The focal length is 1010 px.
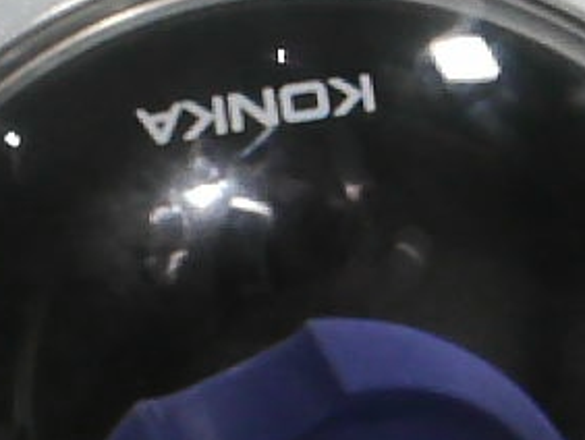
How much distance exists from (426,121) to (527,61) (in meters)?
0.019

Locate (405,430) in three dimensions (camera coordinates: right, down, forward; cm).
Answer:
(1.3, 2.4, 11.7)

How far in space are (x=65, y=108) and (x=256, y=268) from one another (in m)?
0.039

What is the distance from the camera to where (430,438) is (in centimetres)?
11.7

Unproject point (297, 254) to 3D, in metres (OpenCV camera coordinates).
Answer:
(0.001, 0.005, 0.160)

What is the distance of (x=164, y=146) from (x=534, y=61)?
0.197 ft

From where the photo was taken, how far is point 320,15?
0.532 feet

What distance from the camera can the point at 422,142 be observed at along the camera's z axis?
0.162 meters

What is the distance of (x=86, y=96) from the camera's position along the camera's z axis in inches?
6.47

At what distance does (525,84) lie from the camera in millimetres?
162

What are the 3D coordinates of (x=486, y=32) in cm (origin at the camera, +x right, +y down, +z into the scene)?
(3.1, -3.0, 16.2)

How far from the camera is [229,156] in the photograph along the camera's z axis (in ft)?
0.528

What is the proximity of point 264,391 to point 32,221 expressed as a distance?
0.064 metres

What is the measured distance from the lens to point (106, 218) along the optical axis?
163 mm

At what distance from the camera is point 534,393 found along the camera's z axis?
6.40 inches

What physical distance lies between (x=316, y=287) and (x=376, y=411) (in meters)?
0.047

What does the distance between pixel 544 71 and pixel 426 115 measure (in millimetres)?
20

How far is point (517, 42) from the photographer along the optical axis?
0.530 feet
